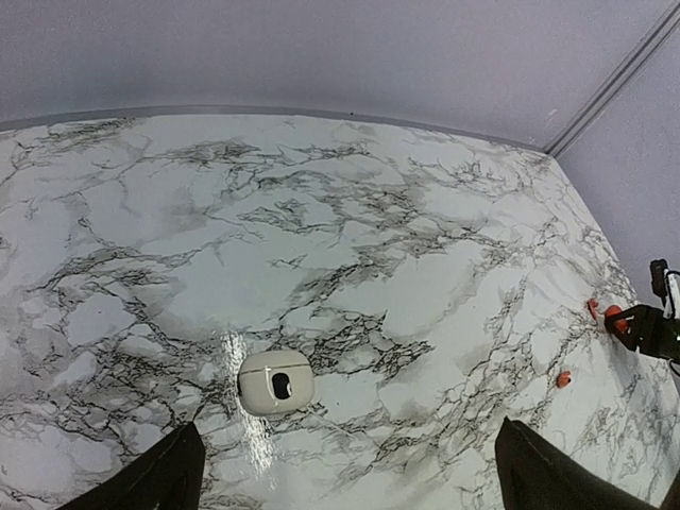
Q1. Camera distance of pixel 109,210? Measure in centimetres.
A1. 27.6 cm

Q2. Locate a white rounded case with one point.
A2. 274,380

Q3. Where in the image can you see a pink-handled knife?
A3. Not found

